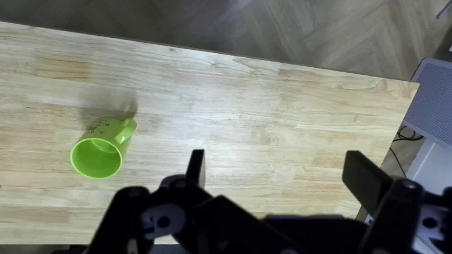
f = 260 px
(1) what length is the green mug
Report lengths in m.
Solution: I'd guess 0.121m.
